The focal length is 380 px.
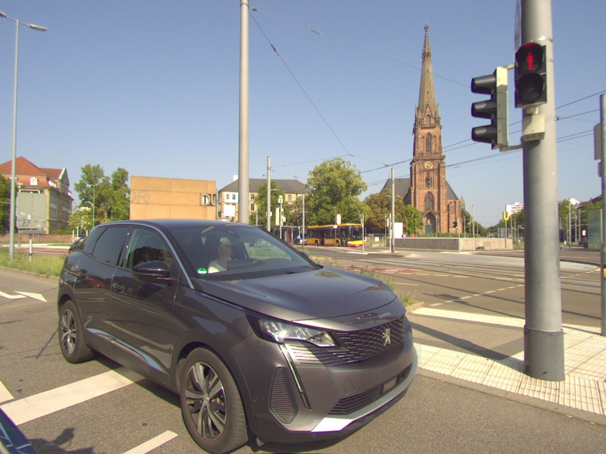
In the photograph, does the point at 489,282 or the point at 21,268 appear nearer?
the point at 489,282

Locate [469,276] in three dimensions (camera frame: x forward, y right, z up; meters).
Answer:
(14.50, 6.26, -1.81)

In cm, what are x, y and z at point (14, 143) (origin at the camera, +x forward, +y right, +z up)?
(1861, -1455, 406)

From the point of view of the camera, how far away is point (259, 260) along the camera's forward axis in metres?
3.91

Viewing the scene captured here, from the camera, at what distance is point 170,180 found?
4134 centimetres

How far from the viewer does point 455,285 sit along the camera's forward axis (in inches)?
463

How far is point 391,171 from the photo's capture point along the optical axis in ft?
108

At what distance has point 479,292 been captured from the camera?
10.3 metres

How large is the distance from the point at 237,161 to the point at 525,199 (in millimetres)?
6435

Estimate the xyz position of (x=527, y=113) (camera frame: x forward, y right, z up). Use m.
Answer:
(3.93, 2.28, 1.13)

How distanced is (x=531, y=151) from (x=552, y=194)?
0.47m

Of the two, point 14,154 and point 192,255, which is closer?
point 192,255

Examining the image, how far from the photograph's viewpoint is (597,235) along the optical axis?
41.5m

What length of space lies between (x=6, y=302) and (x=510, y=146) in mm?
9906

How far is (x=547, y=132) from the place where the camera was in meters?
3.69

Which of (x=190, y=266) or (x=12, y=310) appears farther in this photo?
(x=12, y=310)

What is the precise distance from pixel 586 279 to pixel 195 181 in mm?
37017

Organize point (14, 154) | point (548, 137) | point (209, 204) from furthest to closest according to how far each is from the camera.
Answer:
point (209, 204) > point (14, 154) > point (548, 137)

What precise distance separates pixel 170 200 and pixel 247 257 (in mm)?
40080

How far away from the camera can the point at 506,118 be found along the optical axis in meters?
4.03

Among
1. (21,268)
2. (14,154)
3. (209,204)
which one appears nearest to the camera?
(21,268)

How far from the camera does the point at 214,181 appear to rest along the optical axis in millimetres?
43200

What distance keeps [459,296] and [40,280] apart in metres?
12.6
